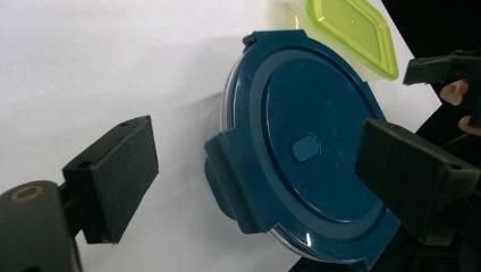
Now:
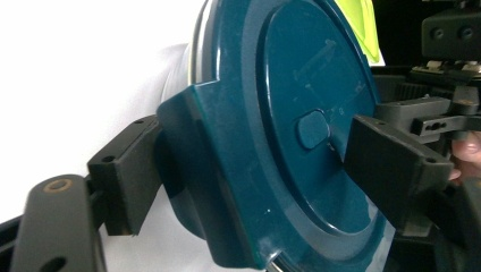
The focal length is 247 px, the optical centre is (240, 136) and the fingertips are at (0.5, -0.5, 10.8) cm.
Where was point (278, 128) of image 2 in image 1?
[276, 150]
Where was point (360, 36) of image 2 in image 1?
[374, 61]
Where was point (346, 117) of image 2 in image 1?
[338, 136]
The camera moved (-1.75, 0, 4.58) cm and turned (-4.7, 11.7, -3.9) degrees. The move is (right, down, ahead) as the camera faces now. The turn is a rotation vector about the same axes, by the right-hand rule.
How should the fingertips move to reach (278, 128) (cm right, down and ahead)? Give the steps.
Match in image 1: (276, 150)
Lens distortion: small
Corrected for the turn = (276, 150) rotated by (4.7, -11.7, 3.9) degrees = (225, 130)
Parallax in x = 225 - 278 = -53 px
Pixels from centre = 225 - 240 = -15 px
Depth = (focal length × move right - pixels from centre × move ahead) / parallax = (247 × (-1.75) - (-15) × 4.58) / (-53) = (-432.25 - (-68.7)) / (-53) = -363.55 / (-53) = 6.9 cm
Right of the camera = (x - centre x) × depth / focal length = (278 - 240) × 6.9 / 247 = 1.1 cm
Down from the camera = (y - centre y) × depth / focal length = (128 - 136) × 6.9 / 247 = -0.2 cm
Offset = (right, down, depth) - fingertips = (1.1, -0.2, 6.9) - (0.5, -0.5, 10.8) = (0.6, 0.3, -3.9) cm
Between the fingers? maybe
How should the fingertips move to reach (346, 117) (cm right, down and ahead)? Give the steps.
Match in image 1: (338, 136)
Lens distortion: small
Corrected for the turn = (338, 136) rotated by (4.7, -11.7, 3.9) degrees = (284, 121)
Parallax in x = 284 - 346 = -62 px
Pixels from centre = 284 - 240 = 44 px
Depth = (focal length × move right - pixels from centre × move ahead) / parallax = (247 × (-1.75) - 44 × 4.58) / (-62) = (-432.25 - 201.52) / (-62) = -633.77 / (-62) = 10.2 cm
Right of the camera = (x - centre x) × depth / focal length = (346 - 240) × 10.2 / 247 = 4.4 cm
Down from the camera = (y - centre y) × depth / focal length = (117 - 136) × 10.2 / 247 = -0.8 cm
Offset = (right, down, depth) - fingertips = (4.4, -0.8, 10.2) - (0.5, -0.5, 10.8) = (3.9, -0.3, -0.6) cm
Between the fingers? maybe
